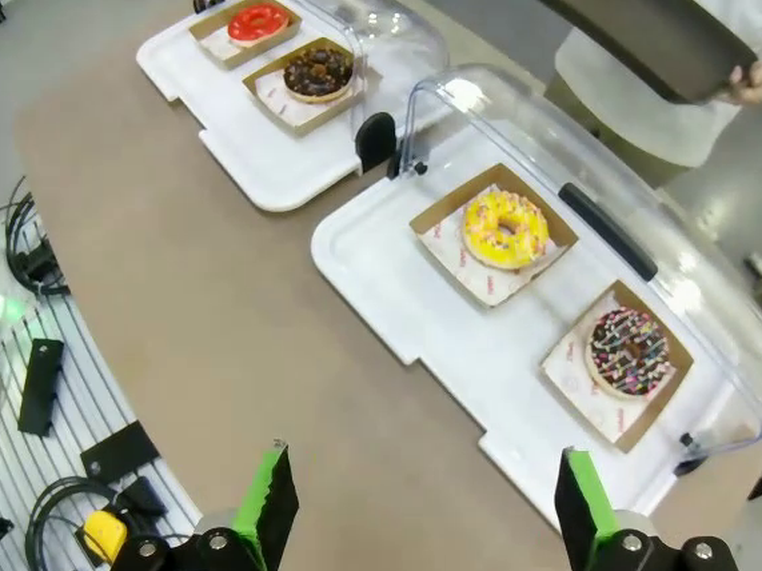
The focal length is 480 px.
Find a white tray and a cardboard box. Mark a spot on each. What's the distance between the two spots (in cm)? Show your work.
White tray: pixel (486, 354), depth ≈ 48.8 cm
Cardboard box: pixel (498, 175), depth ≈ 54.4 cm
Difference across the image ≈ 20.8 cm
Depth difference = 54.4 - 48.8 = 5.6 cm
Distance = sqrt(difference across the image^2 + depth difference^2) = sqrt(20.8^2 + 5.6^2) = 21.5 cm
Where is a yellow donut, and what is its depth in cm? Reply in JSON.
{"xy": [506, 234], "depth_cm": 52.1}
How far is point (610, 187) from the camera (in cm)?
36.2
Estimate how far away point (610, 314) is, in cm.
47.7
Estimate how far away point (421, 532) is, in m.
0.43
